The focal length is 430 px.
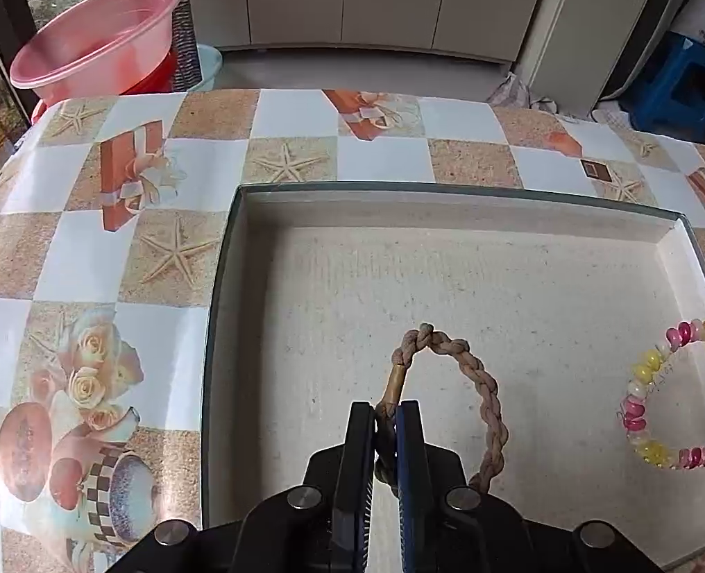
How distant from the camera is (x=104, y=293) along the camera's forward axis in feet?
0.701

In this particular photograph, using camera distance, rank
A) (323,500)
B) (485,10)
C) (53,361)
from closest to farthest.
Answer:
(323,500), (53,361), (485,10)

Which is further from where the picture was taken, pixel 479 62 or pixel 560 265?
pixel 479 62

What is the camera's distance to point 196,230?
24.3 centimetres

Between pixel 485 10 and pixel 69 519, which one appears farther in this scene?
pixel 485 10

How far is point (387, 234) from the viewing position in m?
0.243

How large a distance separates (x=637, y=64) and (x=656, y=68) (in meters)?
0.137

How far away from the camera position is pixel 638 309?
225 mm

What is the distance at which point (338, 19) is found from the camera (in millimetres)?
1128

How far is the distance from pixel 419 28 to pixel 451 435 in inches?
51.23

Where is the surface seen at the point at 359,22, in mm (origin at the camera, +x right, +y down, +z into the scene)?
(7, -810, 1135)

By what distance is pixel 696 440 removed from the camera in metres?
0.183

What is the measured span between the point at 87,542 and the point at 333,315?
6.82 inches

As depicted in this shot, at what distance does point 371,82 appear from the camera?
1.215 m

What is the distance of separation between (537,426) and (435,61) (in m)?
1.390

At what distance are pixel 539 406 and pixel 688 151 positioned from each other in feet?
1.160

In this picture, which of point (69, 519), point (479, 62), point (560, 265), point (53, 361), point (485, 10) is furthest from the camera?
point (479, 62)

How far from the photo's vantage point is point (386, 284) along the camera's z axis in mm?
227

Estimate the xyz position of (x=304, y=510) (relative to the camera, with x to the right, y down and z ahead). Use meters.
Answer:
(-0.009, 0.040, 0.069)

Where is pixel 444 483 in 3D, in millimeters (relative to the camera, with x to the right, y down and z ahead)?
(18, 41, 80)

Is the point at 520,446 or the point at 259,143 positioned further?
the point at 259,143

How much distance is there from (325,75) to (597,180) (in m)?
1.134

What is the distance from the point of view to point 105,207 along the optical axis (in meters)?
0.242
